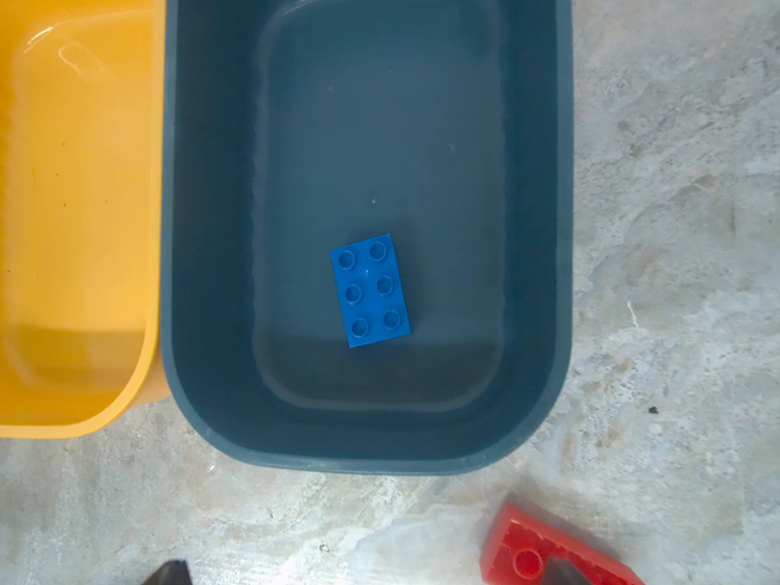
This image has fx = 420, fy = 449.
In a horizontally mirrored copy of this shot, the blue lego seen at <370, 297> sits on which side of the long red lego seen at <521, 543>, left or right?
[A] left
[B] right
B
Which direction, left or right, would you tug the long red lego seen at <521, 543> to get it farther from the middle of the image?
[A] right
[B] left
A
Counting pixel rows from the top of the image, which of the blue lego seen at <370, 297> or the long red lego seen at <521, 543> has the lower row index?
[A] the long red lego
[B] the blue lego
B
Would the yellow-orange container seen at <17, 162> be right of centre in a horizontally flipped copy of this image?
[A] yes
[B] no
A
